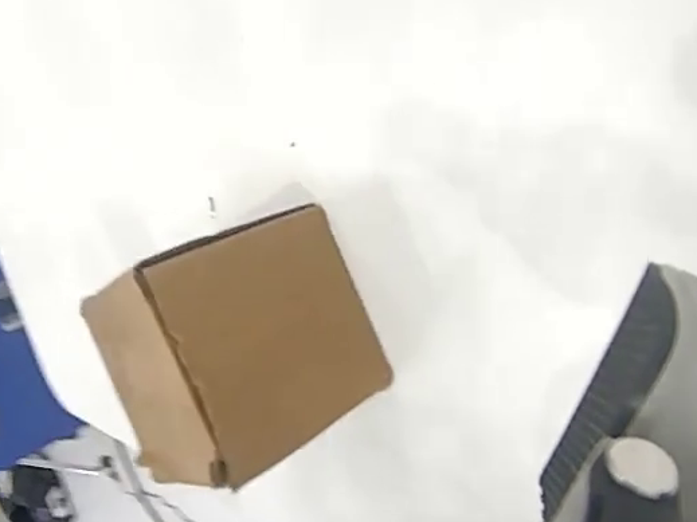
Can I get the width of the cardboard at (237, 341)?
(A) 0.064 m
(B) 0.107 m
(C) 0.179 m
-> B
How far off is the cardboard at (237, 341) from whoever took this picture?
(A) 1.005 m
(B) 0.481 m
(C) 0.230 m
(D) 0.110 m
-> C
